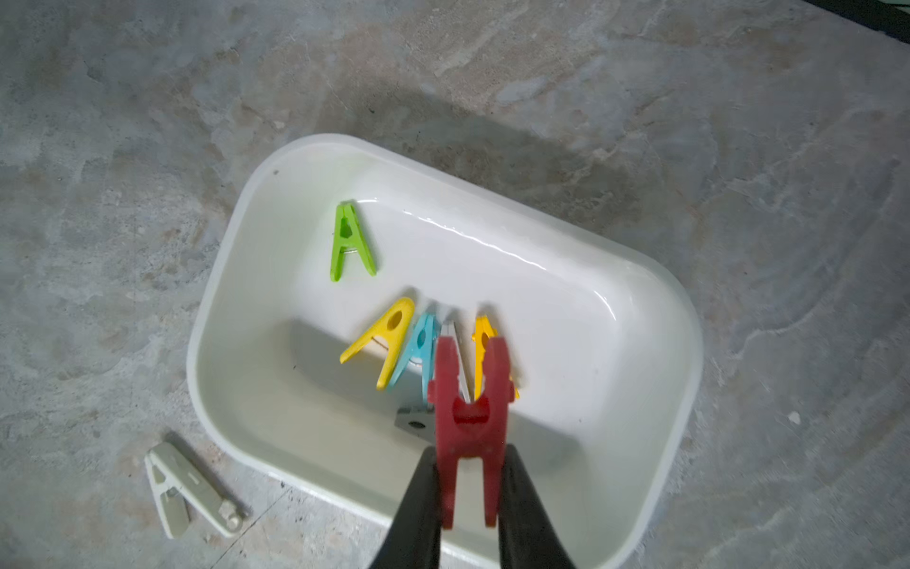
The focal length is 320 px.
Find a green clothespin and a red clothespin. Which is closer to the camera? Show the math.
Green clothespin: at (349, 235), depth ≈ 21.9 cm
Red clothespin: at (469, 423), depth ≈ 8.1 cm
Compare the depths: 8.1 < 21.9
Closer to the camera: red clothespin
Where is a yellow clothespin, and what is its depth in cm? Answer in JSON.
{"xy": [390, 326], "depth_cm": 21.2}
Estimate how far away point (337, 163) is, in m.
0.18
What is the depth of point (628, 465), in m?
0.17
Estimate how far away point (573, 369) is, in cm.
22.1
